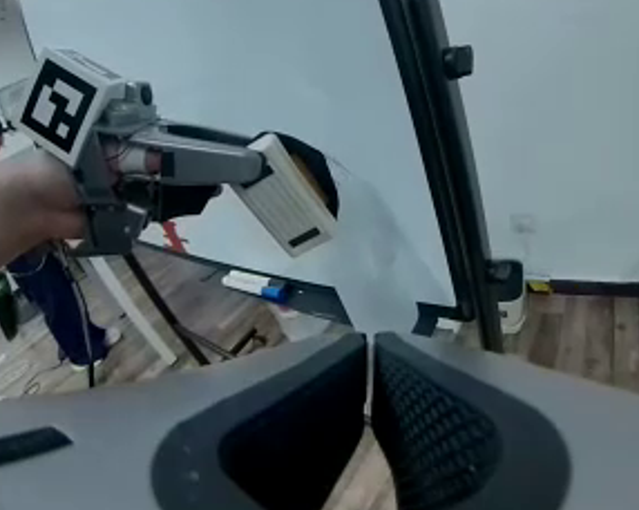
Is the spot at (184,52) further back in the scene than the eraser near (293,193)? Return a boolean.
True

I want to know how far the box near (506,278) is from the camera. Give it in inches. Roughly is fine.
12 inches

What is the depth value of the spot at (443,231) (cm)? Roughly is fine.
31 centimeters

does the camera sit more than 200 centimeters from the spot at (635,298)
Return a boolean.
False

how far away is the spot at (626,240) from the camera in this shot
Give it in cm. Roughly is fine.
92 centimeters

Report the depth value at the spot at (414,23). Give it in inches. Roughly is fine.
7 inches

